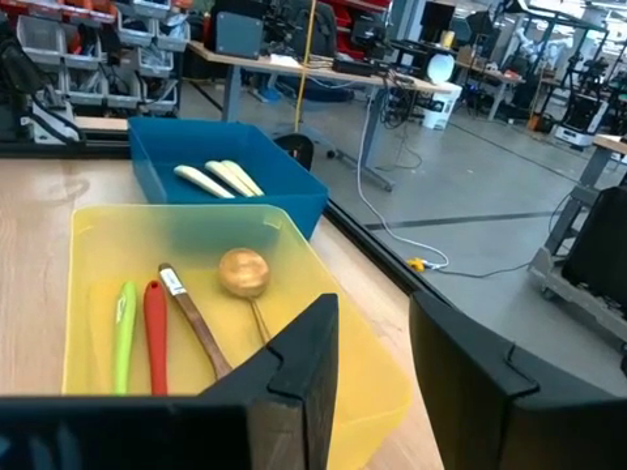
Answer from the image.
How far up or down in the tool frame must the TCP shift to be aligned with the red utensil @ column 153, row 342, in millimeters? 130 down
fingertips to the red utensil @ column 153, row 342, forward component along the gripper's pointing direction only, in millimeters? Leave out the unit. 170
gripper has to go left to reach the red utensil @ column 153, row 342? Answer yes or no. Yes
